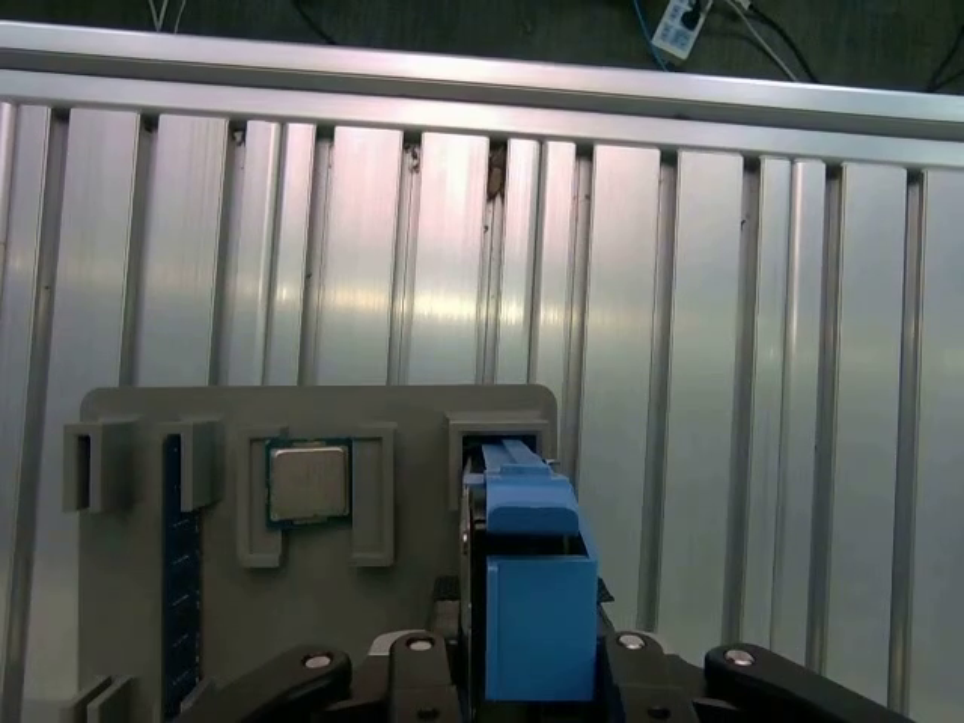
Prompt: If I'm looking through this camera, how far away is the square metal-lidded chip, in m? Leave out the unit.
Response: 0.250

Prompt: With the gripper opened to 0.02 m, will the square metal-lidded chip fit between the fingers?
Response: No

